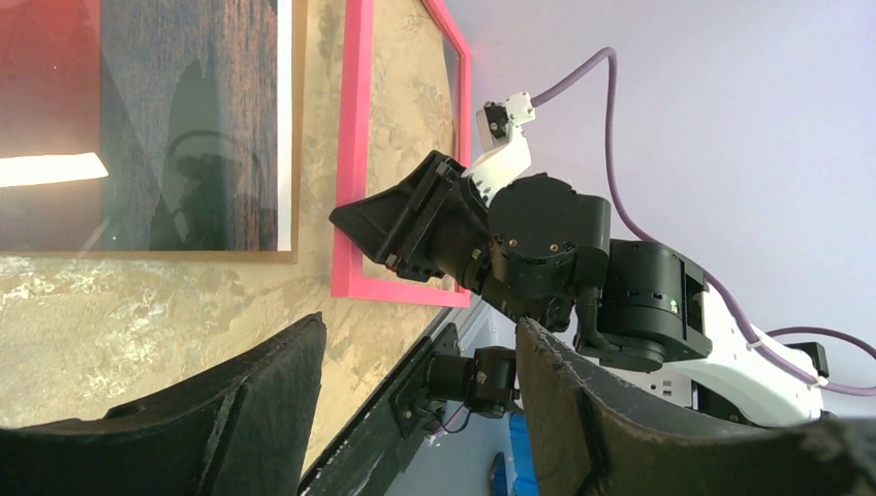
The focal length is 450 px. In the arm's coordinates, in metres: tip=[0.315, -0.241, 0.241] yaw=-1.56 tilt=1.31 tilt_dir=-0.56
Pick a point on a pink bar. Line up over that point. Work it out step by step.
Pink bar: pixel (354, 284)
Going straight down, the gripper lands at: (68, 311)
Error right in the picture: about 0.197 m
Error up in the picture: about 0.020 m
Picture right, in the arm's axes = (cos(yaw), sin(yaw)) = (cos(-1.56), sin(-1.56)) = (0.011, -1.000)
Picture up, in the arm's axes = (-sin(yaw), cos(yaw)) = (1.000, 0.011)
Move = error right * picture right + error up * picture up = 0.197 * (0.011, -1.000) + 0.020 * (1.000, 0.011) = (0.022, -0.197) m
Target = tip + move = (0.315, -0.241) + (0.022, -0.197) = (0.337, -0.438) m
Length of the move = sqrt(0.022^2 + (-0.197)^2) = 0.198 m
Already lined up (within 0.02 m)? 0.198 >= 0.02, so no
